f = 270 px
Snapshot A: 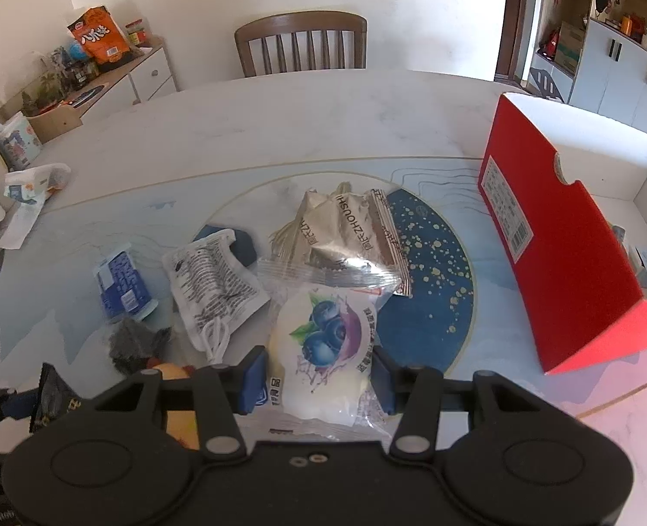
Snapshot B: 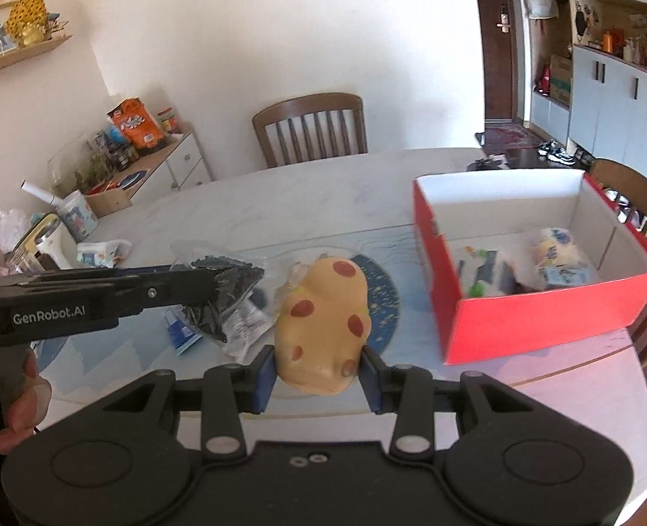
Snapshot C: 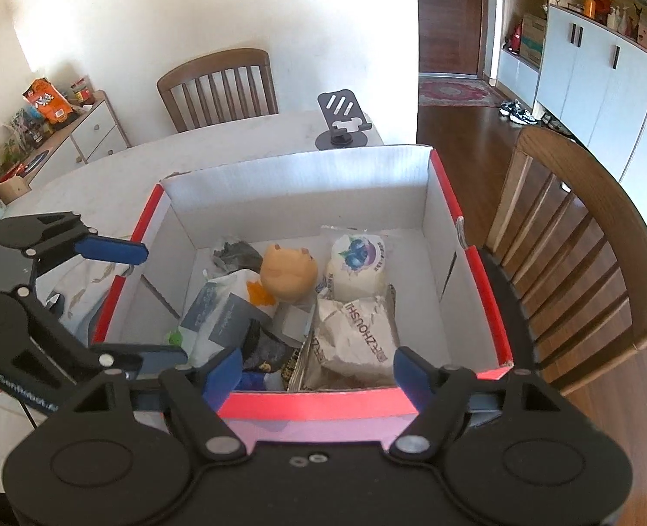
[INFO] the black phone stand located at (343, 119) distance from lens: 31.2 cm.
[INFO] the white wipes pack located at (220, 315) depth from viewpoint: 21.2 cm.
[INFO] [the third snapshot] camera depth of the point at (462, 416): 6.1 cm.
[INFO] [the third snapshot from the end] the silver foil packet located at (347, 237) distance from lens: 19.1 cm.
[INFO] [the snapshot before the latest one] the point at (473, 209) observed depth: 32.5 cm.
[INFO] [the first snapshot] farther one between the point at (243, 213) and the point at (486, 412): The point at (243, 213).
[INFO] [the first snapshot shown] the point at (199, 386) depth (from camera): 7.7 cm.
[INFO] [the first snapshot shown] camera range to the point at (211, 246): 23.6 cm.
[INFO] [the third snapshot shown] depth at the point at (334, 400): 15.2 cm.
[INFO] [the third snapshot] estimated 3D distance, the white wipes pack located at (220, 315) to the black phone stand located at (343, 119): 26.4 cm.
